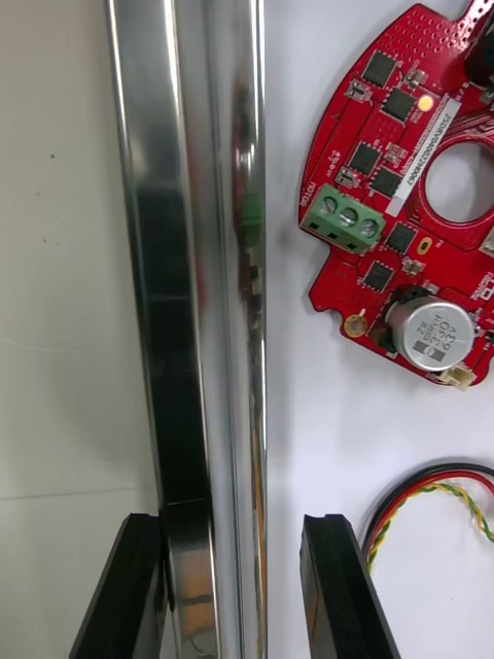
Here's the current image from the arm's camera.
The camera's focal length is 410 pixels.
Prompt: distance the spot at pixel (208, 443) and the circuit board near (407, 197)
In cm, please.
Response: Around 7.3 cm.

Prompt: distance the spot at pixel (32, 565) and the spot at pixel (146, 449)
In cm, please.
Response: Around 5.6 cm.

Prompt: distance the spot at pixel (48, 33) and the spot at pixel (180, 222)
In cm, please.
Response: Around 6.1 cm.

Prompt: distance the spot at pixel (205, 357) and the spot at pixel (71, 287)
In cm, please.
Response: Around 4.7 cm.

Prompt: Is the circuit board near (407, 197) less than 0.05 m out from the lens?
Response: No.

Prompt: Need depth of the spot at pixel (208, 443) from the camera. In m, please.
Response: 0.082 m or so.

